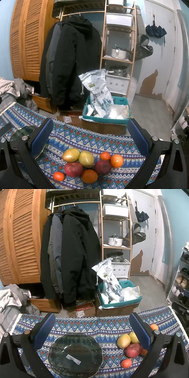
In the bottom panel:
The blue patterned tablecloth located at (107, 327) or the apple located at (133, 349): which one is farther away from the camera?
That's the blue patterned tablecloth.
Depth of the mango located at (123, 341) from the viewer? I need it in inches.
Approximately 12.4 inches.
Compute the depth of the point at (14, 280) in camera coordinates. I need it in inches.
About 26.7 inches.
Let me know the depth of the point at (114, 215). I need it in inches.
That's 24.0 inches.
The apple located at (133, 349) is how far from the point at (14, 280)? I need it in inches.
Somewhere around 45.1 inches.
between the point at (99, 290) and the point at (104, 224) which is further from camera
The point at (104, 224) sits farther back.
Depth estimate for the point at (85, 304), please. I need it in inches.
I'd say 35.7 inches.
